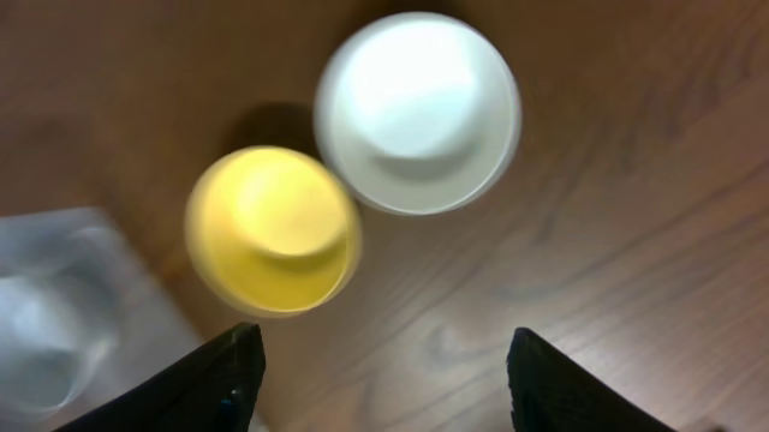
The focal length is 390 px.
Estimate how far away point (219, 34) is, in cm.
28.8
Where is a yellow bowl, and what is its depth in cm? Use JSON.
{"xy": [274, 227], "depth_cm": 31.1}
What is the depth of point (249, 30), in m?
0.28
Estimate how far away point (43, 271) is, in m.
0.35
